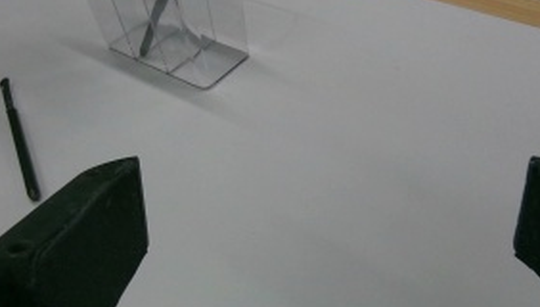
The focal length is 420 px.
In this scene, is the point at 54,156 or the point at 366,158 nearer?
the point at 366,158

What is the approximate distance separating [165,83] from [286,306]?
21.1 centimetres

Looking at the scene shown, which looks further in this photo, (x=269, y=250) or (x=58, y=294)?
(x=269, y=250)

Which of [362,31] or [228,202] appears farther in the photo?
[362,31]

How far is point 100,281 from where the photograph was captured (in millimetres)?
76

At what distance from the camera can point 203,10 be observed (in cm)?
29.4

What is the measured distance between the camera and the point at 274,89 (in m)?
0.327

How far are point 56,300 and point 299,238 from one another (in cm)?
18.1

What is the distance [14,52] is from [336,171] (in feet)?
1.069

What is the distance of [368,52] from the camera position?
0.349 m

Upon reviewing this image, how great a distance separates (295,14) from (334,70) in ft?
0.312

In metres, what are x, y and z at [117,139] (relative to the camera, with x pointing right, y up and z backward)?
(-0.109, 0.010, -0.304)

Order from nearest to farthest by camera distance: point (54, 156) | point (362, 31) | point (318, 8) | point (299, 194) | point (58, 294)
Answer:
point (58, 294), point (299, 194), point (54, 156), point (362, 31), point (318, 8)

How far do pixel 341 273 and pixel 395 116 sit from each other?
0.130 meters

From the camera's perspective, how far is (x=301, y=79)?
0.333 metres

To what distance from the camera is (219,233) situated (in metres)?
0.244

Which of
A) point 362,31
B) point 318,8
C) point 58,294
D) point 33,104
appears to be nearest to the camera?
point 58,294

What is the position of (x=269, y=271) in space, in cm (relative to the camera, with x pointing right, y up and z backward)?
(0.0, -6.3, -22.5)

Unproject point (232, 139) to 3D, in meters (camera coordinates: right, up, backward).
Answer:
(-0.026, 0.010, -0.294)

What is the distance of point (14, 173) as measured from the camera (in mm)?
290

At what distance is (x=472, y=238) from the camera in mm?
226

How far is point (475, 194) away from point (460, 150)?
0.036 m

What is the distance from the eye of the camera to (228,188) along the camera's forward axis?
265 mm
